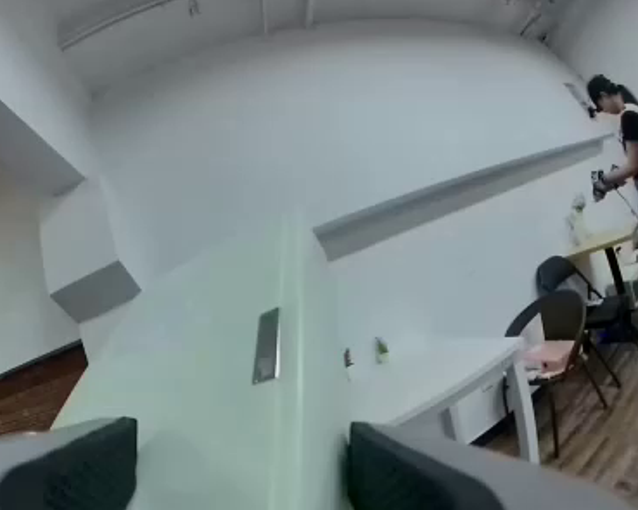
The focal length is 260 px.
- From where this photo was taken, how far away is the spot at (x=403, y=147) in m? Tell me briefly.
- 1.57 m from the camera.
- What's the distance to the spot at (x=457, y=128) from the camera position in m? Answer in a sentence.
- I'd estimate 1.74 m.
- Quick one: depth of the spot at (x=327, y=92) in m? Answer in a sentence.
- The spot at (x=327, y=92) sits about 1.62 m away.
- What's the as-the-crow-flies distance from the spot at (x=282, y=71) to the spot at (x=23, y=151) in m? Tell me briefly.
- Straight line: 1.60 m.
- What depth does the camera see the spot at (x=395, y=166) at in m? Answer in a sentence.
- That's 1.51 m.
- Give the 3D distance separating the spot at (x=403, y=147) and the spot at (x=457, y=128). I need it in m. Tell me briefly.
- Close to 0.53 m.
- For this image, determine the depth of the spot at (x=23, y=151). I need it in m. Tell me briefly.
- Approximately 0.64 m.
